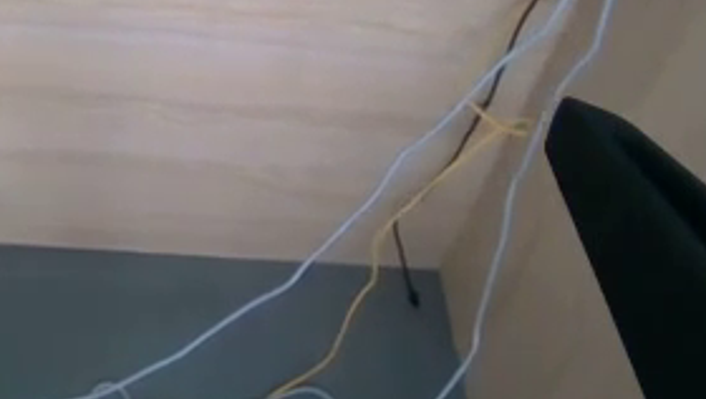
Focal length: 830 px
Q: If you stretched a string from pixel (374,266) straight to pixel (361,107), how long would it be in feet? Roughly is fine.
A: 1
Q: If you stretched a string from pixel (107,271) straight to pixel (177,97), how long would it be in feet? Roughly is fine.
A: 1
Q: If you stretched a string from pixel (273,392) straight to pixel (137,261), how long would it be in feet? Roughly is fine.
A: 1
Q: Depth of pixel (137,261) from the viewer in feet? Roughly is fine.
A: 4
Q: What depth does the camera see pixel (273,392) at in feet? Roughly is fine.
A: 4
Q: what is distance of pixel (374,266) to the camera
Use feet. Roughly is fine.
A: 4
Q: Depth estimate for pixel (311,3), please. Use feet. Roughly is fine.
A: 3
